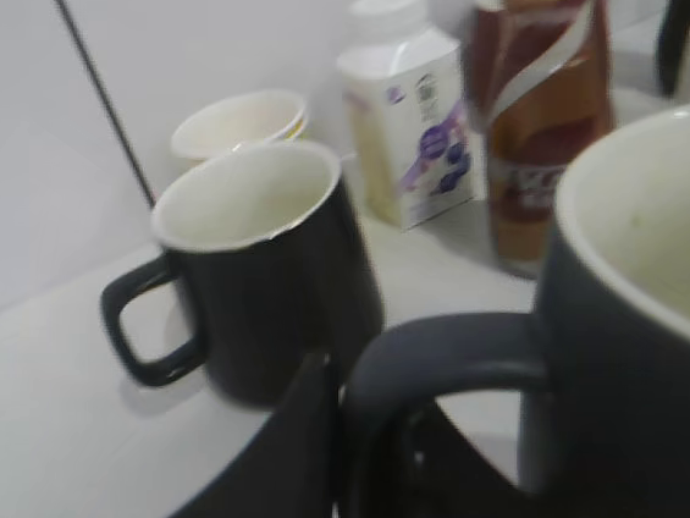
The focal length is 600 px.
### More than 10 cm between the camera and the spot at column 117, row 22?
Yes.

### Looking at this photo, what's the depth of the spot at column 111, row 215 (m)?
Depth: 0.377 m.

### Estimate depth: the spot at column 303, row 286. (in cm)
Depth: 23.2 cm.

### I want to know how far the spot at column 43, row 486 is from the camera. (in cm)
It's roughly 25.6 cm from the lens.

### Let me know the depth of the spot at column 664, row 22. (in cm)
Its depth is about 40.4 cm.

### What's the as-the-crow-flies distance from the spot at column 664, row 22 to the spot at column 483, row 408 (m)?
About 0.316 m apart.

